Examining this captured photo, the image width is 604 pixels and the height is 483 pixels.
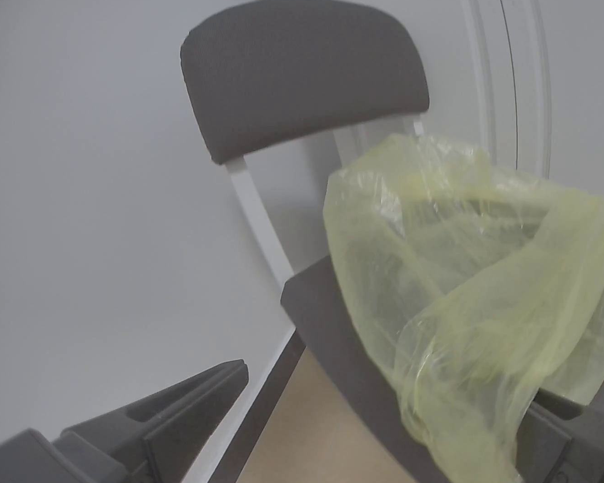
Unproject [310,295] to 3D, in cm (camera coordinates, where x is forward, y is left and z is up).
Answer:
(27.8, -0.9, -6.4)

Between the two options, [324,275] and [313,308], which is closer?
[313,308]

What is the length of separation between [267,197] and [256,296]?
10.47 inches

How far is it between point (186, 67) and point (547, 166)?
2.106 feet

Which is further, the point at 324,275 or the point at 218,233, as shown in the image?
the point at 218,233

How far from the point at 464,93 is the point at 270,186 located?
522mm

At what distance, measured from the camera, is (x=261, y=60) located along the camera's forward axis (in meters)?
0.248

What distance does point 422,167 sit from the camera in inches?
8.50

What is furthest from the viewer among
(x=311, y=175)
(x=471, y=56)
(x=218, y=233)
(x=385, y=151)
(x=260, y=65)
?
(x=311, y=175)

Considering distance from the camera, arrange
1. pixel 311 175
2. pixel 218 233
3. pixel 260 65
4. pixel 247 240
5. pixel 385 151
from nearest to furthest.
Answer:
1. pixel 385 151
2. pixel 260 65
3. pixel 218 233
4. pixel 247 240
5. pixel 311 175

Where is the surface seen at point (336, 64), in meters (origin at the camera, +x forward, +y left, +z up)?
(0.282, -0.037, 0.247)

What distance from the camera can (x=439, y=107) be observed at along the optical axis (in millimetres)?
377

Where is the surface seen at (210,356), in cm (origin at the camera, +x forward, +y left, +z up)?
(48.1, 20.9, -24.5)

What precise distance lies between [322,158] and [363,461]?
2.975ft

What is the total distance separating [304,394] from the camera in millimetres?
601

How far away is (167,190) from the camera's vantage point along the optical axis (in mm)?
429

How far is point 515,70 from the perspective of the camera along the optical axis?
10.28 inches

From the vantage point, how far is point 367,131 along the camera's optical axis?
1.570 ft

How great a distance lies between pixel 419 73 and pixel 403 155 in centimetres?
26.8

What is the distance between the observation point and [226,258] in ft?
1.769

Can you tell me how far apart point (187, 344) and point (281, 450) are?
0.357 m

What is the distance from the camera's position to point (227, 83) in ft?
0.795
